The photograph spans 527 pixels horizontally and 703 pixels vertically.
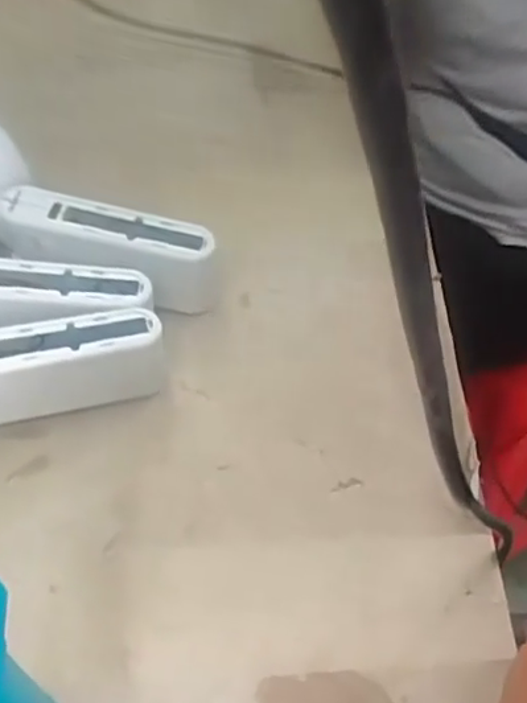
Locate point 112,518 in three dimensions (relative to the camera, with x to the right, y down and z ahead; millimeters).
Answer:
(-63, 71, 303)

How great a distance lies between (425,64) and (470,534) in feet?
1.284

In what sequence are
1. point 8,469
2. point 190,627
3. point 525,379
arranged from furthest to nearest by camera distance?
point 525,379
point 8,469
point 190,627

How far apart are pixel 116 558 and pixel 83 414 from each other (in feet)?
0.245

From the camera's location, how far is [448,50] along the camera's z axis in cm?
56.0

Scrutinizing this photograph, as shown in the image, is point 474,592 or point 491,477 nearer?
point 474,592

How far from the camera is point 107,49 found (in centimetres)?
46.6

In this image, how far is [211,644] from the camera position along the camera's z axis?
272mm

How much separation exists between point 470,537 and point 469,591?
0.024 metres

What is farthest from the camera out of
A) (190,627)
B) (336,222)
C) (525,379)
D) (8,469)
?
(525,379)

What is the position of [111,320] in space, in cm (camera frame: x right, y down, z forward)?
(-6.5, -1.1, 32.3)

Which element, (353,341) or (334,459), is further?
(353,341)

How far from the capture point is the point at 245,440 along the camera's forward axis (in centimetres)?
33.0

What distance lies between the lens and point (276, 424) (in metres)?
0.338

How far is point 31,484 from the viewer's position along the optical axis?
0.314 metres

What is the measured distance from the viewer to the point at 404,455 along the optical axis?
0.328 m

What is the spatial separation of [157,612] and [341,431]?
116 mm

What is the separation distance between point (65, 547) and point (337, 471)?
0.398ft

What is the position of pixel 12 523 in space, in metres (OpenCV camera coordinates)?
(-0.107, 0.073, 0.302)

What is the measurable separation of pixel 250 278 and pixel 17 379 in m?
0.136

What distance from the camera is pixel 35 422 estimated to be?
33.2 centimetres

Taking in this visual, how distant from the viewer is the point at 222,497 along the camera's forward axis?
310mm
